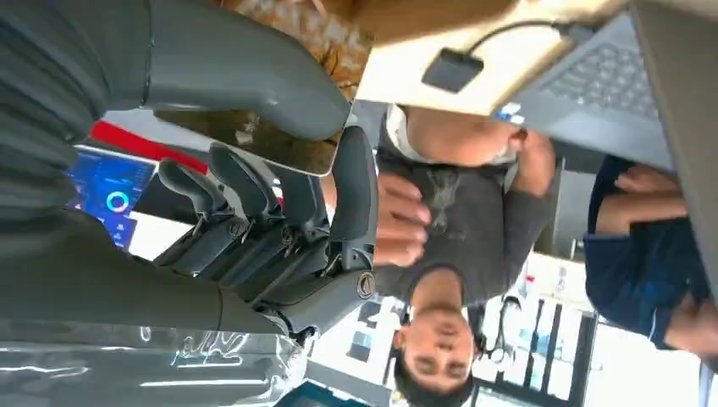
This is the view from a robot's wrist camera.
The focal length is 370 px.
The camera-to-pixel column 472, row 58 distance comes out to 14.3 inches.
